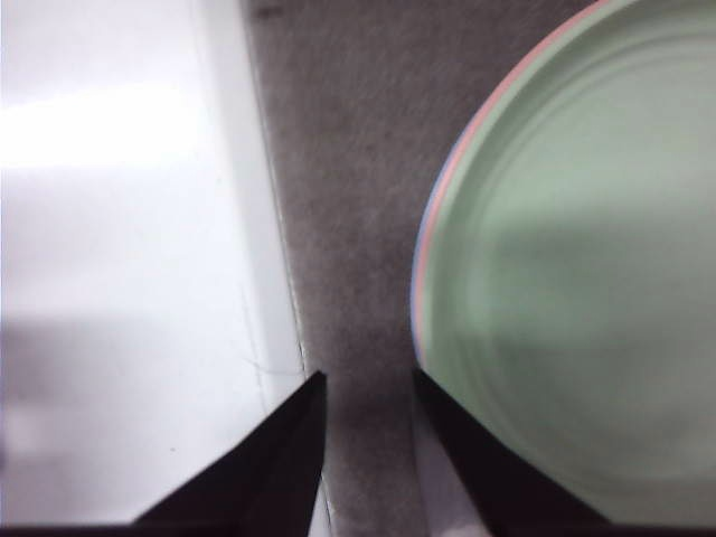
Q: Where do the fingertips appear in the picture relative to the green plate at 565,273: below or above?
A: below
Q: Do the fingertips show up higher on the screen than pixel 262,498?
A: yes
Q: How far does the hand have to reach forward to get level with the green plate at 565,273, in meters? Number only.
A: 0.072
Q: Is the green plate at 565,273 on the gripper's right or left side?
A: right
